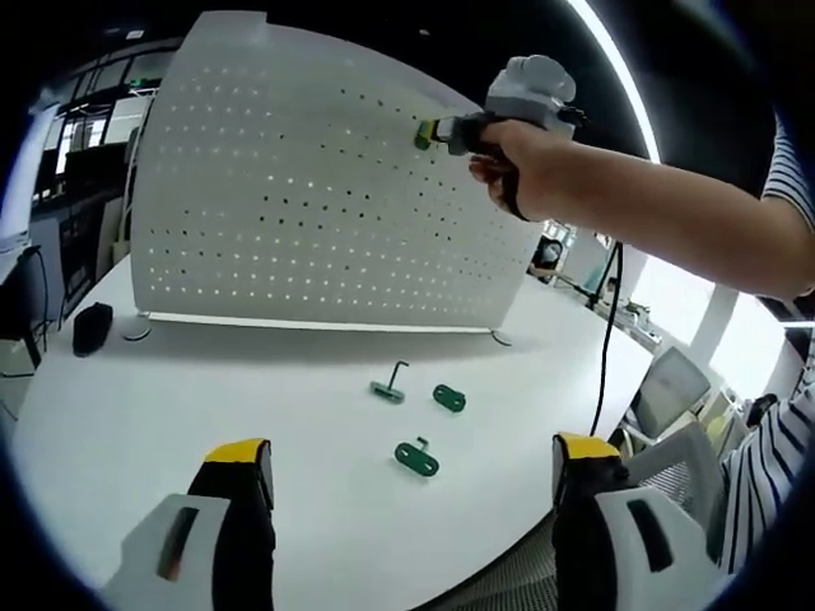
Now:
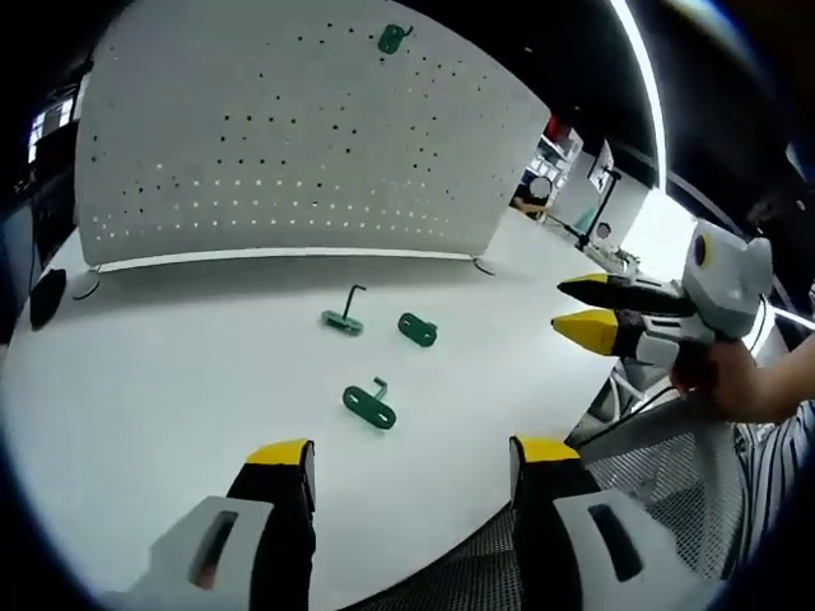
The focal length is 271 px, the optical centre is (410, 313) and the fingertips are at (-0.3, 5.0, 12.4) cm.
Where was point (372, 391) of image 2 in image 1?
[418, 446]
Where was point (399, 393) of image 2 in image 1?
[439, 449]
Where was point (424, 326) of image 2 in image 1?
[455, 394]
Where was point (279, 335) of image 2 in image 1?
[331, 400]
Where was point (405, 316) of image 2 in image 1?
[439, 386]
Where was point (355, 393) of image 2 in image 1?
[406, 449]
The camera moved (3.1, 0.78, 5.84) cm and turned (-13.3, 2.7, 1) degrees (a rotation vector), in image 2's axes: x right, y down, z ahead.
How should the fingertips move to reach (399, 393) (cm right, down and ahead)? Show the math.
In image 1: (439, 449)
Lens distortion: too large to triangulate
Depth ≈ 23.1 cm
Right of the camera ≈ -1.0 cm
Down from the camera ≈ 7.1 cm
From the fingertips = (right, down, depth) − fingertips = (-1.0, 7.1, 23.1) − (-0.3, 5.0, 12.4) = (-0.7, 2.1, 10.7) cm
Between the fingers? no
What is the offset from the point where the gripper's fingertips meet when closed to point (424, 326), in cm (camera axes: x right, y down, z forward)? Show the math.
In image 1: (455, 394)
Lens distortion: too large to triangulate
Depth ≈ 28.3 cm
Right of the camera = (x − centre x) × depth / focal length = (424 − 410) × 28.3 / 271 = 1.5 cm
Down from the camera = (y − centre y) × depth / focal length = (326 − 313) × 28.3 / 271 = 1.4 cm
From the fingertips = (right, down, depth) − fingertips = (1.5, 1.4, 28.3) − (-0.3, 5.0, 12.4) = (1.8, -3.6, 15.9) cm
Between the fingers? no
